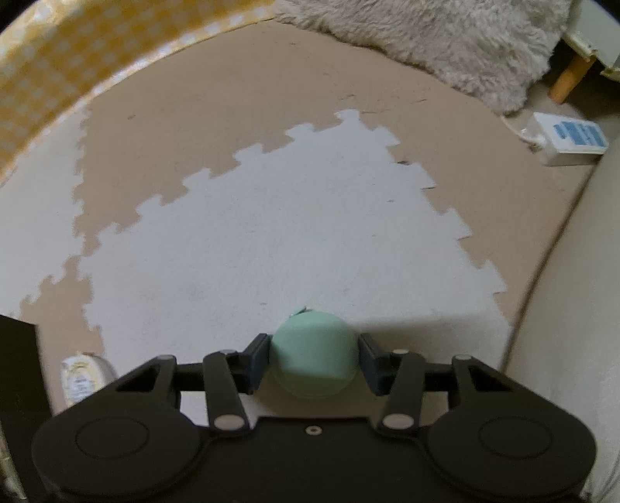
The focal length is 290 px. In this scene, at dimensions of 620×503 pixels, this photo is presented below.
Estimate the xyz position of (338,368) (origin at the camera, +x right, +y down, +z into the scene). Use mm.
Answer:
(10, 47, 128)

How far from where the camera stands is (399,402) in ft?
0.21

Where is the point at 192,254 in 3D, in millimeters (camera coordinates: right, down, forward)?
(-88, -10, 192)

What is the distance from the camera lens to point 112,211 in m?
0.21

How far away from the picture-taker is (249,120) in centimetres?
23.3

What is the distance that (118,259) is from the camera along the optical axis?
0.20 m

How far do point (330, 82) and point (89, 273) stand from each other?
290 millimetres

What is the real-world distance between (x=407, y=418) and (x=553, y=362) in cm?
13.3

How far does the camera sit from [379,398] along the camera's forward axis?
158mm

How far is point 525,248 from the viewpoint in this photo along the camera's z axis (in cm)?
18.5

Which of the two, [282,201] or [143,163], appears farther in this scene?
[143,163]

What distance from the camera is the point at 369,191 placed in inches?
8.01

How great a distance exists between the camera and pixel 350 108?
0.23 metres

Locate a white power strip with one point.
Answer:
(566,139)

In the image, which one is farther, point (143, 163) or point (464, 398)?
point (143, 163)

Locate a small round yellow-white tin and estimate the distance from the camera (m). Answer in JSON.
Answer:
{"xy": [83, 377], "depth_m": 0.147}

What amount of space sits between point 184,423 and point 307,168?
0.643 feet

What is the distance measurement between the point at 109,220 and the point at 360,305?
0.22 metres

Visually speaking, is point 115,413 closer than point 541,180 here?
Yes
